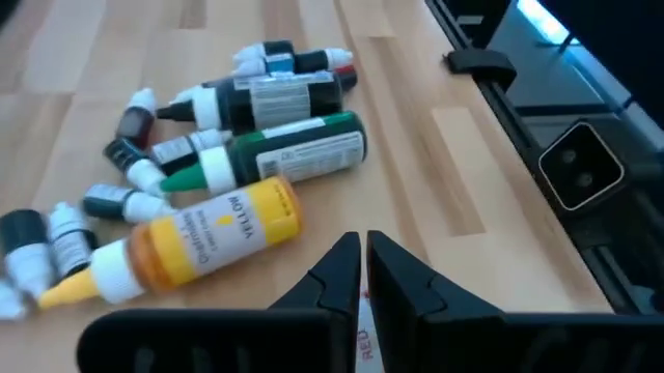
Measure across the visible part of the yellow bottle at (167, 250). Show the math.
Actual span ≈ 3.2 cm
Opposite edges: (156, 219), (179, 284)
Apparent span = √((179 - 156)² + (284 - 219)²) = 69 px
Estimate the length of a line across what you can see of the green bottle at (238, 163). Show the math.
Actual span ≈ 11.9 cm
Opposite edges: (162, 181), (365, 136)
Apparent span = √((365 - 162)² + (181 - 136)²) = 208 px
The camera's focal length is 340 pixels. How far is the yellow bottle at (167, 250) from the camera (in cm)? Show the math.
Depth = focal length · actual span / apparent span = 340 · 3.2 / 69 = 15.8 cm
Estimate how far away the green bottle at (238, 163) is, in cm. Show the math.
Depth = focal length · actual span / apparent span = 340 · 11.9 / 208 = 19.5 cm
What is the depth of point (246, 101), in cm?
21.1
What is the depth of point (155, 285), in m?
0.153
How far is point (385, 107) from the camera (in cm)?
26.5
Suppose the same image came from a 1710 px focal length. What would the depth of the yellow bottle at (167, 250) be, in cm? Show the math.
Depth = focal length · actual span / apparent span = 1710 · 3.2 / 69 = 79.3 cm
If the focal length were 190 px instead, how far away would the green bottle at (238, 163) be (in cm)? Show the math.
Depth = focal length · actual span / apparent span = 190 · 11.9 / 208 = 10.9 cm
